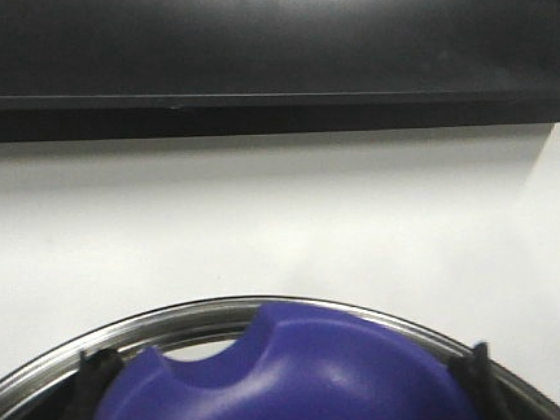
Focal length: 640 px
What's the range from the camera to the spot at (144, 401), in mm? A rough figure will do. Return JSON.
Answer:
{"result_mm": 102}
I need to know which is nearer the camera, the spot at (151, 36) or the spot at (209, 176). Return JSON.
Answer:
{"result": "spot at (151, 36)"}
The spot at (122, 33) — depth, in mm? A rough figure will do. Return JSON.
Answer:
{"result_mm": 307}
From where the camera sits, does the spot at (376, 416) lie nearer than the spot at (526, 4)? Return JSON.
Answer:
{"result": true}
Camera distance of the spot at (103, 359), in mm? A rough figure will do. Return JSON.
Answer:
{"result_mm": 109}
